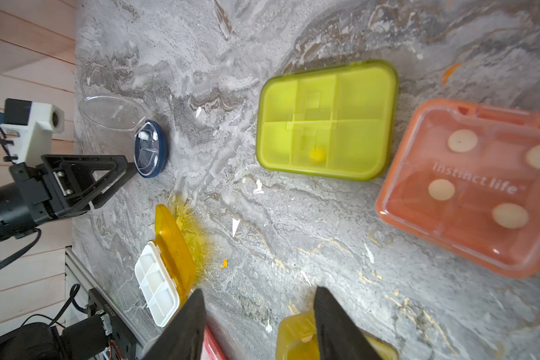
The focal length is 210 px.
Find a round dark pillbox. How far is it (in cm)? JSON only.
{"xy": [151, 150], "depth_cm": 28.1}
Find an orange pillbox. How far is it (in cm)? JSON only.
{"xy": [482, 187], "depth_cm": 10.5}
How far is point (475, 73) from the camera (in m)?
0.118
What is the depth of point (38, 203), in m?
0.219
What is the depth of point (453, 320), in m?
0.125
